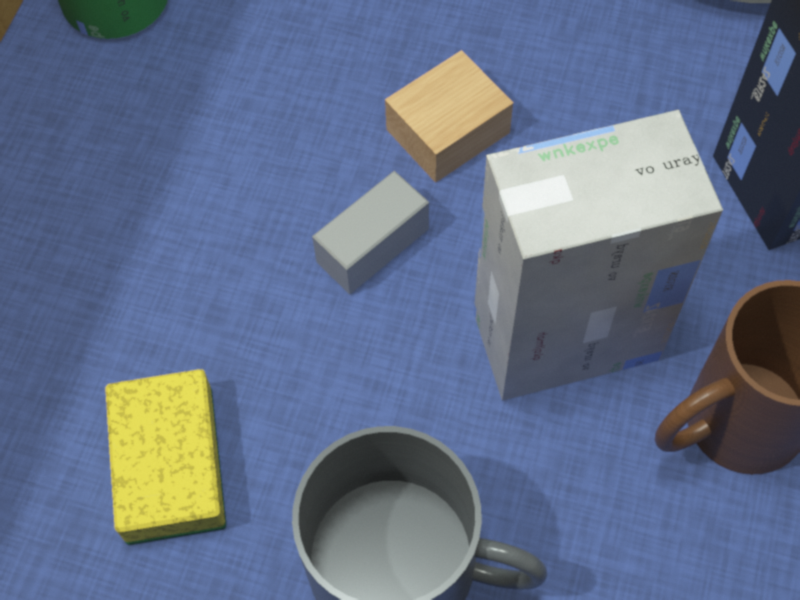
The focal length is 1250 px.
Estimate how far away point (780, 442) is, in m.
0.651
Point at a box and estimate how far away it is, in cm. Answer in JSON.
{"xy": [589, 251], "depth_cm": 57.6}
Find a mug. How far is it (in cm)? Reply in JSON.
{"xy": [743, 407], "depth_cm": 63.0}
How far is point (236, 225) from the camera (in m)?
0.775
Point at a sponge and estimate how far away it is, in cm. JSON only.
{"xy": [164, 457], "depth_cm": 67.8}
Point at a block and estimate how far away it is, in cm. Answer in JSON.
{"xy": [448, 116], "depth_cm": 76.8}
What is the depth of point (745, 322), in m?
0.666
